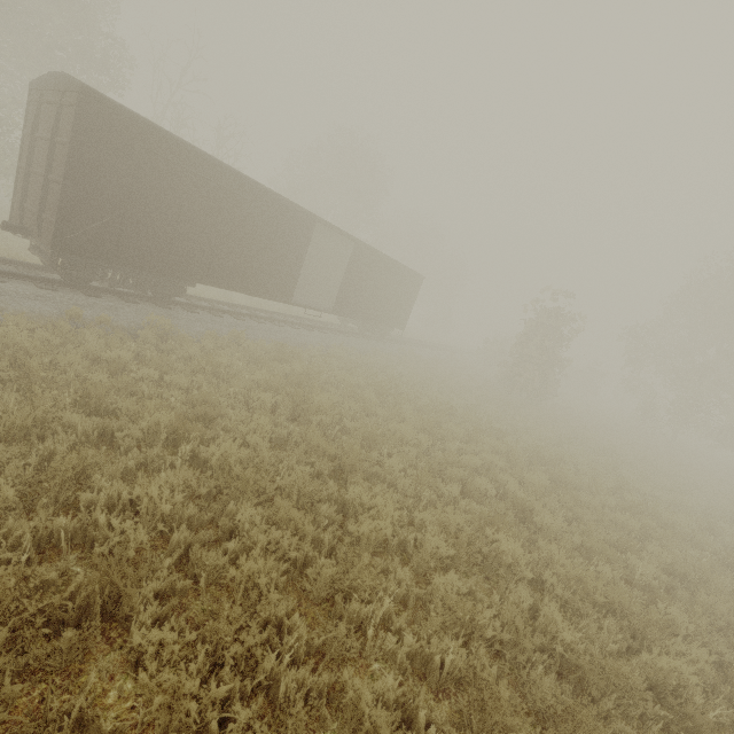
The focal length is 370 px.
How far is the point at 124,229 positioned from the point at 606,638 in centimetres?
1286

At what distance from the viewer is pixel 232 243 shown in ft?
40.0

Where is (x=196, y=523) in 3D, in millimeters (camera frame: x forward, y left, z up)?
(4633, 2150, -1976)

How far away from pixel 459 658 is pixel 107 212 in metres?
11.5

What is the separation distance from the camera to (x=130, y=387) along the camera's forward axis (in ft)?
22.2

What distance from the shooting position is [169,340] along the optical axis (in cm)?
1002

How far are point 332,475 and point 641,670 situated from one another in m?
5.08

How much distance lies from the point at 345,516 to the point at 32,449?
4.33 metres

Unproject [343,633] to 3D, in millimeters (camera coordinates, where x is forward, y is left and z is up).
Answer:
(3594, 230, -2611)

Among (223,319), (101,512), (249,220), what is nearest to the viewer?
(101,512)

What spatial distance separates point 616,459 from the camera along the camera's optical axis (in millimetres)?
14828

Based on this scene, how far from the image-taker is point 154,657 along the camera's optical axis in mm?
2916

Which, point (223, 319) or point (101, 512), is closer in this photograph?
point (101, 512)

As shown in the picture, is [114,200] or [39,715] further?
[114,200]

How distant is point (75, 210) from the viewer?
8.70 meters

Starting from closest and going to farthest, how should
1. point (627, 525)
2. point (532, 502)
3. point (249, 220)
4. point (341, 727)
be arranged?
point (341, 727), point (532, 502), point (627, 525), point (249, 220)

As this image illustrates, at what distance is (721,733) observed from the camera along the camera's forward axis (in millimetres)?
4496

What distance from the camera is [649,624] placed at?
17.3ft

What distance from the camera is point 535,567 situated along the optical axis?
594 cm

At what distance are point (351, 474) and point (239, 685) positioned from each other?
13.0ft

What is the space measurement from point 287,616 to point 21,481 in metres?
3.32

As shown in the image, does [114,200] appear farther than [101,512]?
Yes

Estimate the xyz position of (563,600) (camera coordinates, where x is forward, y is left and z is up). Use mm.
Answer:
(5531, -2964, -3518)
